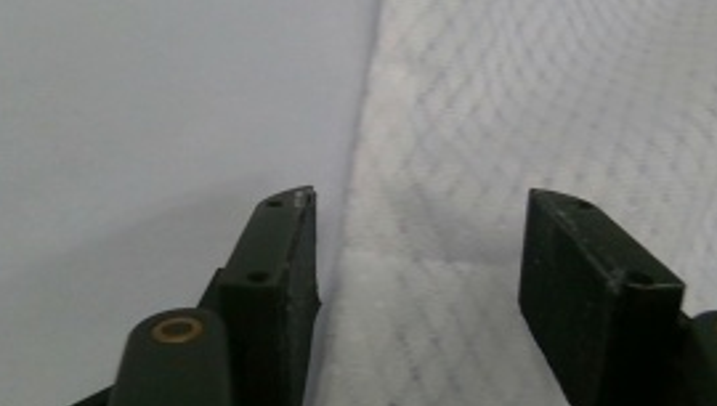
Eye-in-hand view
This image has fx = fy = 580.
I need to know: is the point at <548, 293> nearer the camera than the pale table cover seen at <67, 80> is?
yes

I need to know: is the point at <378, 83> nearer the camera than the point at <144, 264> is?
no

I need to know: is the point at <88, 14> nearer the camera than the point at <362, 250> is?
no

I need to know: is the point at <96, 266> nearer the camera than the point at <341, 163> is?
yes

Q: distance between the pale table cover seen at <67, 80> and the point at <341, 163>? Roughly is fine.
Just about 6 centimetres.

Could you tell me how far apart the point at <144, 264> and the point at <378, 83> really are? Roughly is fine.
That's roughly 7 centimetres.

